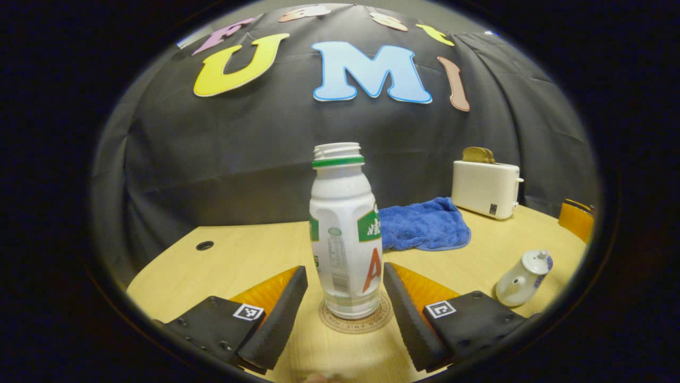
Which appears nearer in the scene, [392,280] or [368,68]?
[392,280]

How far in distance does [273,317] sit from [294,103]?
462mm

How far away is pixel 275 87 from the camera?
33.9 cm

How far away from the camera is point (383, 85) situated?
14.88 inches

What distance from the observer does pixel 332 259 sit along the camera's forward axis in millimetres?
111

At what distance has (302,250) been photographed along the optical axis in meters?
0.327

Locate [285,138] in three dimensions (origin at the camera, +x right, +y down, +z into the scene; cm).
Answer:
(-13.8, -16.3, 38.8)

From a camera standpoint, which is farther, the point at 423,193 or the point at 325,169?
the point at 423,193

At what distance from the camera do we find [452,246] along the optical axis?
0.270 meters

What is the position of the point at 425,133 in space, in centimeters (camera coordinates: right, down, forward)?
(26.1, -21.9, 44.6)

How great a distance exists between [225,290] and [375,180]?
0.451 m

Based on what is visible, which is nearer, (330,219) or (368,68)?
(330,219)

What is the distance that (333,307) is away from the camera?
0.434 feet

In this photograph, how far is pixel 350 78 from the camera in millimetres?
359

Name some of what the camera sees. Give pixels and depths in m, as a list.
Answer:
- tabletop (239,260): 0.278 m

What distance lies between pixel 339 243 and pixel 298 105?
1.337 feet

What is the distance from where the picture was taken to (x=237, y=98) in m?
0.327

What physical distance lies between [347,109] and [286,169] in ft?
0.777
